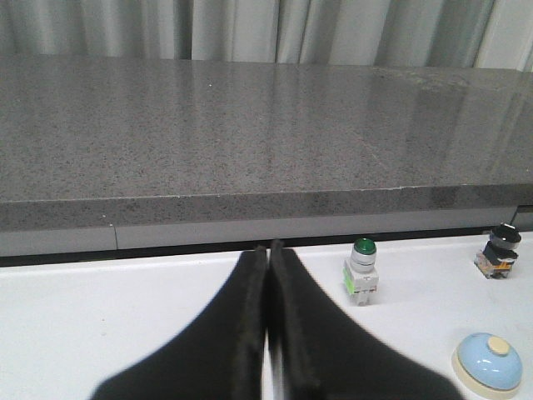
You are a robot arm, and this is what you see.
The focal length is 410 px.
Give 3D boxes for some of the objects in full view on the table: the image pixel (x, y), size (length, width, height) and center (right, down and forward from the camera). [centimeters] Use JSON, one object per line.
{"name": "light blue round object", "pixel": [494, 367], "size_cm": [5.4, 4.1, 4.1], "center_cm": [21.8, 16.3, 41.3]}
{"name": "small bottle with green cap", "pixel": [361, 277], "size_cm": [3.5, 2.3, 7.9], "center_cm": [10.9, 8.8, 48.1]}

